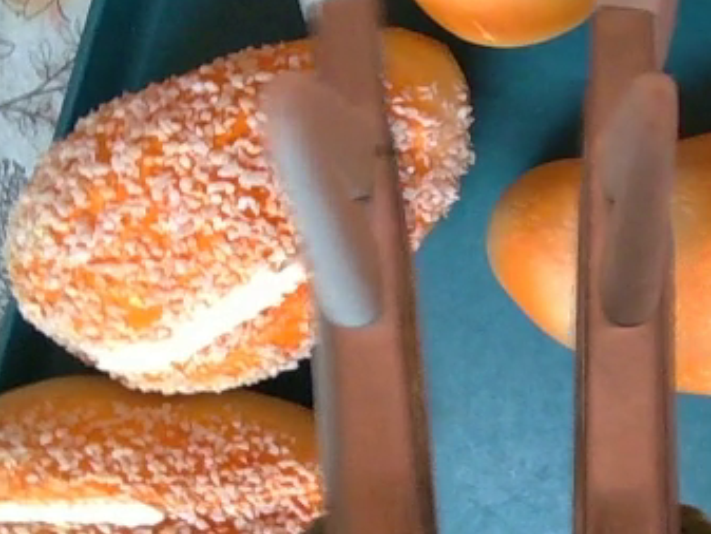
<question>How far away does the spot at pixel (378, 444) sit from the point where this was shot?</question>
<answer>7.4 centimeters</answer>
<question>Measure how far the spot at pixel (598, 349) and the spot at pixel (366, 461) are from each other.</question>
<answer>2.3 centimeters</answer>
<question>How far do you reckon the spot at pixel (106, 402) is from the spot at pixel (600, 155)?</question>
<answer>14.2 centimeters</answer>
